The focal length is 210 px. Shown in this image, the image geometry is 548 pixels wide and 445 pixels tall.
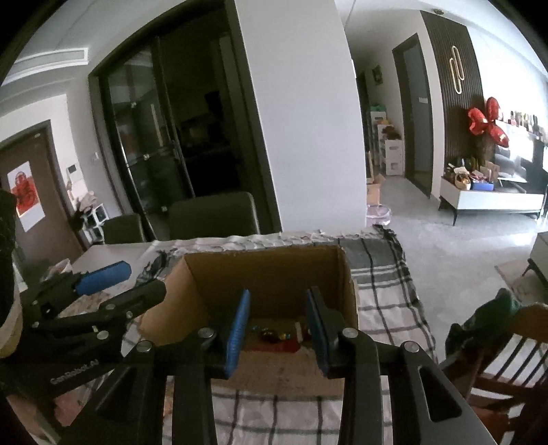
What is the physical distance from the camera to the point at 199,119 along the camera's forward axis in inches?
51.81

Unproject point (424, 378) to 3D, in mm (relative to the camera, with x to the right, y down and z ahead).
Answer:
(52, 50, 48)

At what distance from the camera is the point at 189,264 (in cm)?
30.3

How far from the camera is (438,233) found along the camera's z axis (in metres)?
1.533

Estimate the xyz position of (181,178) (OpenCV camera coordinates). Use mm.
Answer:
(-766, -458, 1525)

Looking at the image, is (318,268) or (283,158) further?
(283,158)

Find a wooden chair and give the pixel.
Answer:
(506, 348)

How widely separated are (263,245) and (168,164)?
4.514 ft

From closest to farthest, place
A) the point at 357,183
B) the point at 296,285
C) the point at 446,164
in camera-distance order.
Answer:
1. the point at 296,285
2. the point at 357,183
3. the point at 446,164

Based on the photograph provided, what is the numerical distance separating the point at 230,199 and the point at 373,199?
1.402 m

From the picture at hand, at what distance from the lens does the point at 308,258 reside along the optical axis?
0.266 meters

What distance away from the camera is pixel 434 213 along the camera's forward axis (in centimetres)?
180.7

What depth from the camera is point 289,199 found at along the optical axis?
53.61 inches

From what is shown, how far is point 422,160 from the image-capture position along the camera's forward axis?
2.306 meters

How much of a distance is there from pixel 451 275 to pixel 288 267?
5.015 feet

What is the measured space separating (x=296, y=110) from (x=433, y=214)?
5.895 ft

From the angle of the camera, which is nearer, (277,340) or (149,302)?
(149,302)

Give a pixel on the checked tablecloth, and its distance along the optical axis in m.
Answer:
[380, 291], 0.353 m

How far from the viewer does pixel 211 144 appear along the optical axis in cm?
142.0
